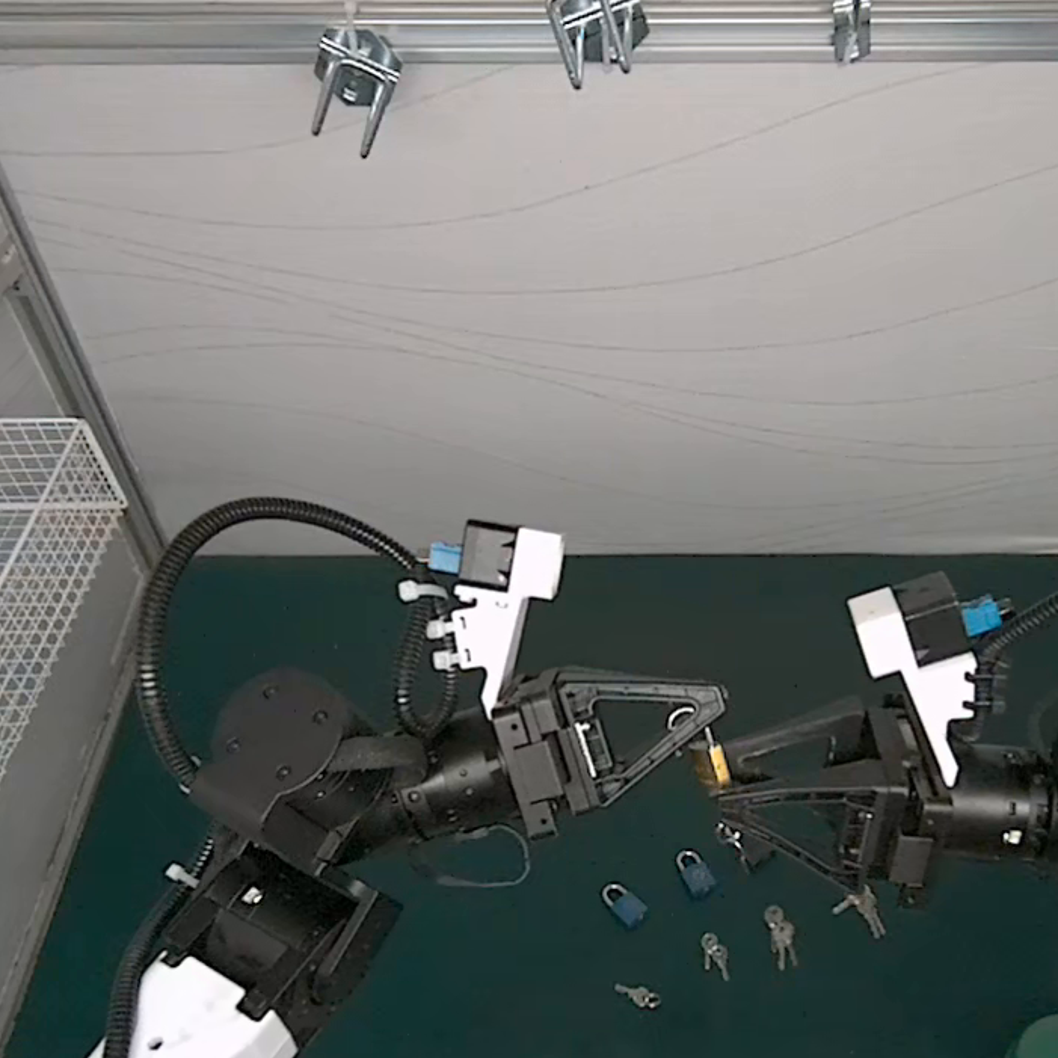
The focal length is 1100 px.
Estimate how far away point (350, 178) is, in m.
0.935
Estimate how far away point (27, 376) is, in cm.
102.2
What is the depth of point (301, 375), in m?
1.053
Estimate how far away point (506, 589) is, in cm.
51.4
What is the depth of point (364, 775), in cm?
46.6
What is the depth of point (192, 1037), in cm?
46.6
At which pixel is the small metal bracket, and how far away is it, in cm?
(850, 26), 79.9 cm
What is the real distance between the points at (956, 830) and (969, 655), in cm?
8.6
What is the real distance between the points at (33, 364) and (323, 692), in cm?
76.6
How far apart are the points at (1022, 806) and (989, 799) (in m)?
0.016
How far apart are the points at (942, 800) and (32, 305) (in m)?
0.923
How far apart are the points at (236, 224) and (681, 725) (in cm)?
72.3
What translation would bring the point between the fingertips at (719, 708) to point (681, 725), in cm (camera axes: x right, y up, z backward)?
-1.8, -0.8, 0.2
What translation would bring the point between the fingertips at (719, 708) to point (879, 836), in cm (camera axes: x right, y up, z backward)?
7.1, -5.7, 3.3
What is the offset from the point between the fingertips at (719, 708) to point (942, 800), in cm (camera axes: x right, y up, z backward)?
9.7, -4.0, 4.2
